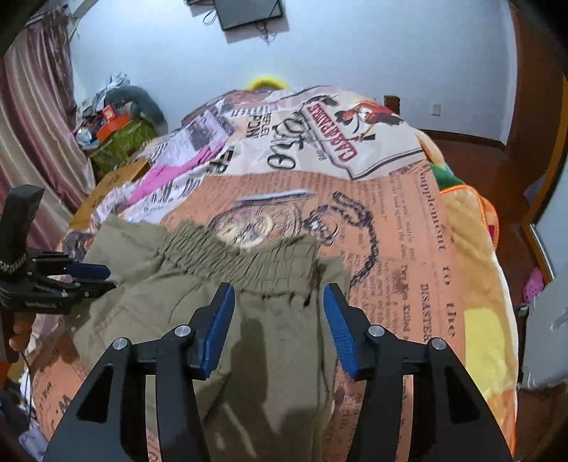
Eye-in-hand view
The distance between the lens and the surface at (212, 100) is 695 mm.
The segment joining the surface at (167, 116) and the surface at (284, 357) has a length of 1869 mm.
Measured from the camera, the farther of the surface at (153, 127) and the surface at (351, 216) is the surface at (153, 127).
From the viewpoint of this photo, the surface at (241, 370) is 121 mm away.
